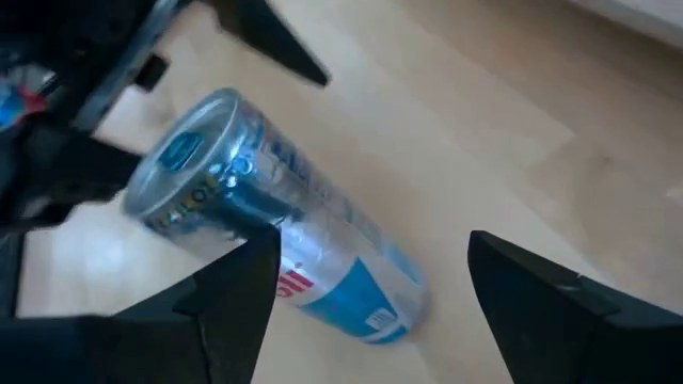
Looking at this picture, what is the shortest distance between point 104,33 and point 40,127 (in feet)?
0.147

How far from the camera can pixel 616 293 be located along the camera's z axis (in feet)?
0.216

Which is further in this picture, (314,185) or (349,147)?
(349,147)

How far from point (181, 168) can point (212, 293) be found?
56mm

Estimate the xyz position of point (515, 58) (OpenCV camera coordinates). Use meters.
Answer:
(0.117, -0.088, 0.228)

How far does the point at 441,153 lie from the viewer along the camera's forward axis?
0.726 feet

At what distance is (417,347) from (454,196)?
0.284 feet

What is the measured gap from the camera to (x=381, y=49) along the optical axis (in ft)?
0.938

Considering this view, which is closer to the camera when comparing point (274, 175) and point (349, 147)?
point (274, 175)

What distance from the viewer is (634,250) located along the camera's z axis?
6.24 inches

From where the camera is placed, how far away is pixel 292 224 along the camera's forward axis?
0.390ft

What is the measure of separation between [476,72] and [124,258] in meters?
0.329

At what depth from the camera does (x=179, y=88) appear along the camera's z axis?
402 mm

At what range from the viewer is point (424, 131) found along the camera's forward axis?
0.234m

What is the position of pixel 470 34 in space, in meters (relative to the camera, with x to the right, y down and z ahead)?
(0.095, -0.115, 0.253)

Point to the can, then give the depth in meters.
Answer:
(289, 245), 0.120 meters

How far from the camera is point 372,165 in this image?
0.785 feet

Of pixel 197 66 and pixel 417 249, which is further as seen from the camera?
pixel 197 66
